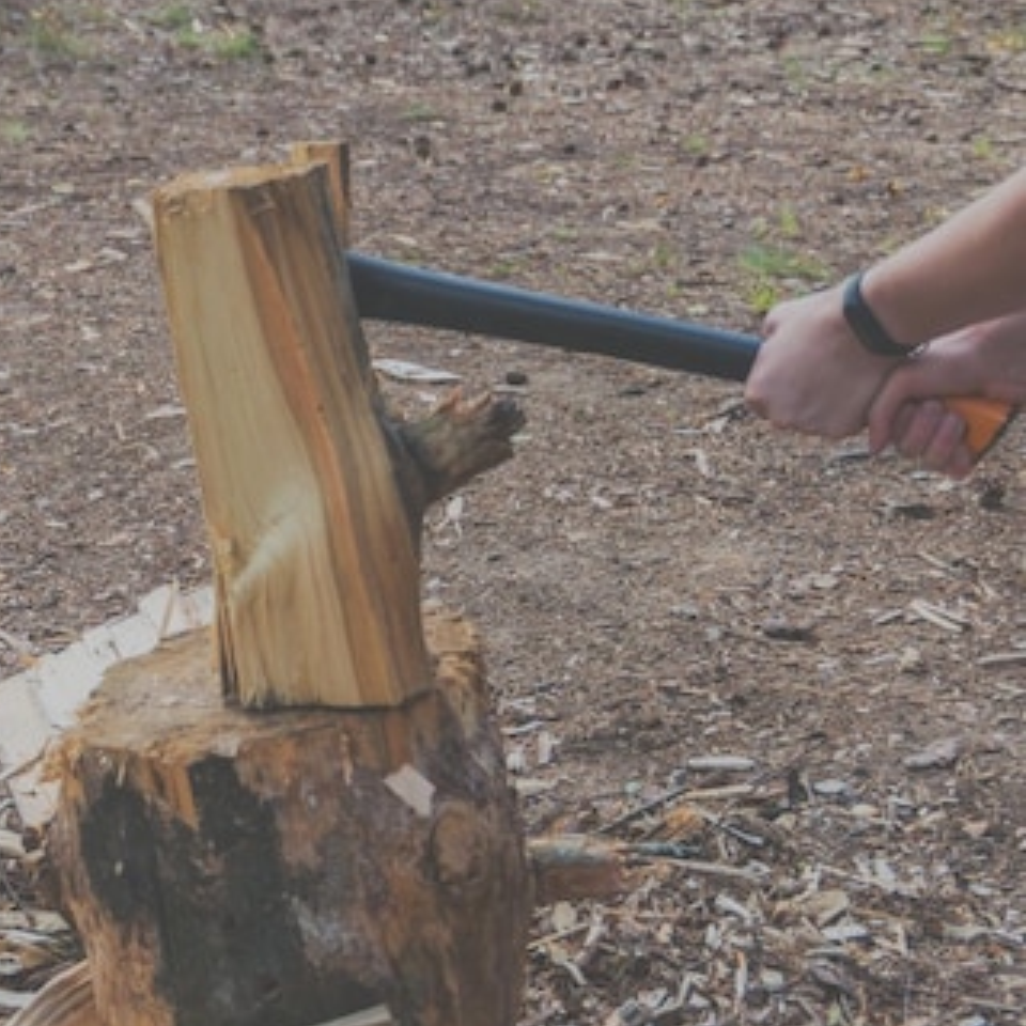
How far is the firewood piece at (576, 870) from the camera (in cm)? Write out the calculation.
Edges: (529, 870), (625, 870)
Actual span ≈ 12.2 cm
Apparent span = 625 - 529 = 96 px
Focal length ≈ 2260 px
Depth = focal length · actual span / apparent span = 2260 · 12.2 / 96 = 287.2 cm
